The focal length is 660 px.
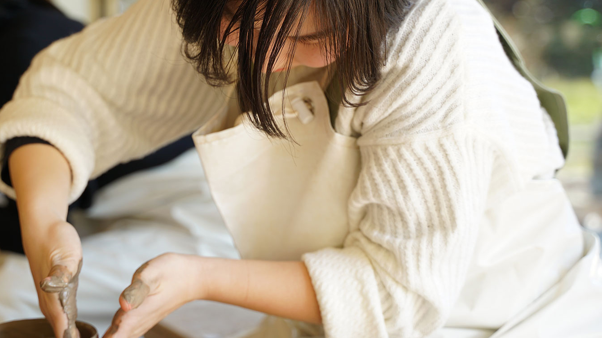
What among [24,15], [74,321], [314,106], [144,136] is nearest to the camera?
[74,321]

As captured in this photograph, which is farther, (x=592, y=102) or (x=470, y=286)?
(x=592, y=102)

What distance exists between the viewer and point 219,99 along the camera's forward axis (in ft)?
3.24

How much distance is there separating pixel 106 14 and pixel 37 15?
1.37 metres

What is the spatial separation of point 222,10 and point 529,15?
1.09 meters

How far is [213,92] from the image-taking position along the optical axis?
3.21 ft

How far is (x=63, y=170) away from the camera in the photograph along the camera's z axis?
0.84 metres

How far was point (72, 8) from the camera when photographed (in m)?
2.62

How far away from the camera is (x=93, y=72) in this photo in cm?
92

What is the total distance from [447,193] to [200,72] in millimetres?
299

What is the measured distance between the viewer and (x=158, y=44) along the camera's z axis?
90 centimetres

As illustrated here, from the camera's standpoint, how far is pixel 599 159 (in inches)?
58.2

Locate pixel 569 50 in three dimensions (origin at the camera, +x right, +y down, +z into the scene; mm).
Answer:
(583, -259, 1475)

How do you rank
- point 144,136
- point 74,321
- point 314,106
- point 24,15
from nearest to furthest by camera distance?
point 74,321
point 314,106
point 144,136
point 24,15

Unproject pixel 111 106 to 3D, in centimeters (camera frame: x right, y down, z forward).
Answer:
(-28, -9, 96)

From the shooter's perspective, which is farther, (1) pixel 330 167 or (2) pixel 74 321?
(1) pixel 330 167

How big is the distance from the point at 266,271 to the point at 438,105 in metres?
0.28

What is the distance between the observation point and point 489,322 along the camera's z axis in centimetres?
87

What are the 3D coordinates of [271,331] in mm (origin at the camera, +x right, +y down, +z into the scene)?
(-47, 257, 1055)

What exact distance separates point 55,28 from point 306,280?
0.90 m

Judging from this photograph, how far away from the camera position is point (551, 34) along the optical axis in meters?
1.50

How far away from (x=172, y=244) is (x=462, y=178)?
2.77 feet

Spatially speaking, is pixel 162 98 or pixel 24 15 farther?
pixel 24 15
